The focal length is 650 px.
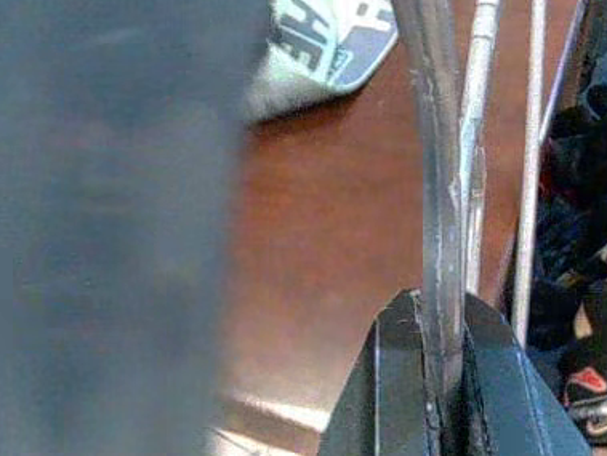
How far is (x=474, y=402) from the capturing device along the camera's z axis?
7.6cm

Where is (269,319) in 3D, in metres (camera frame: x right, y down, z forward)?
(-0.010, 0.029, 0.208)

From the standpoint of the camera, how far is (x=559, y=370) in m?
0.38

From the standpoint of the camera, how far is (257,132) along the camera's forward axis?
10.62 inches

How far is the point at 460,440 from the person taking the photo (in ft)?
0.26

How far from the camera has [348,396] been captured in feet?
0.26

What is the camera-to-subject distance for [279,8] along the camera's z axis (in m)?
0.28

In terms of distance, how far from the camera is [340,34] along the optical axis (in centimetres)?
29.3

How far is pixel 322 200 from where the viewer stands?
23.3 cm

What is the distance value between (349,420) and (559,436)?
24 millimetres

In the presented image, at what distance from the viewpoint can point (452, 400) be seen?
8.1cm

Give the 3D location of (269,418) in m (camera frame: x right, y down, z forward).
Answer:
(-0.009, 0.056, 0.193)

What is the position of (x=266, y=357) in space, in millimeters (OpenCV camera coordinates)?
(-11, 39, 199)

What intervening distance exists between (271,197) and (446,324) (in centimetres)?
16.1

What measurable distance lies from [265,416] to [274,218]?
0.07 metres
